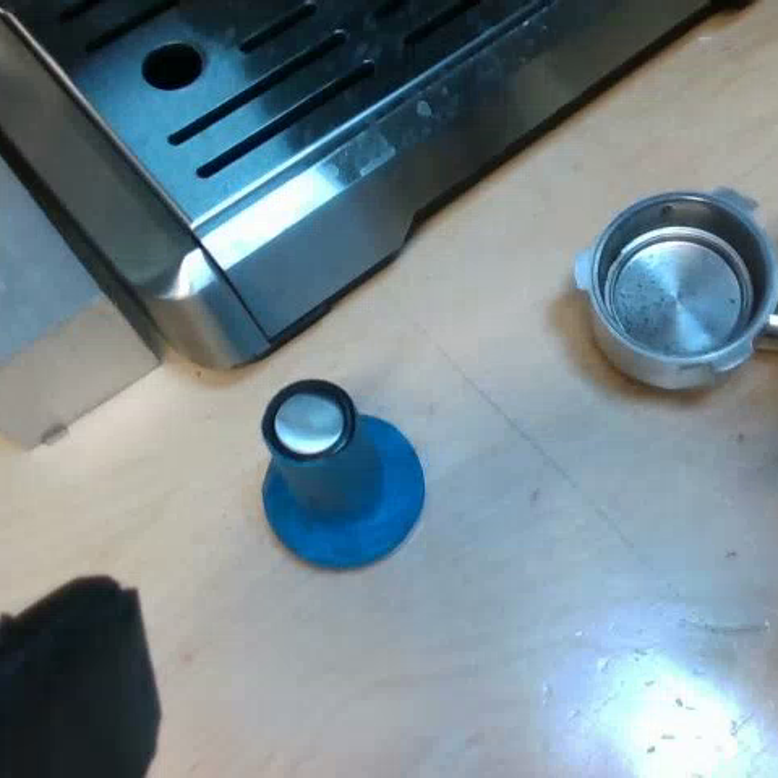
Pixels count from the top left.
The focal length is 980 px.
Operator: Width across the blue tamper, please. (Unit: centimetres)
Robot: 5
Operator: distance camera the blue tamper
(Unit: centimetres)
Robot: 28
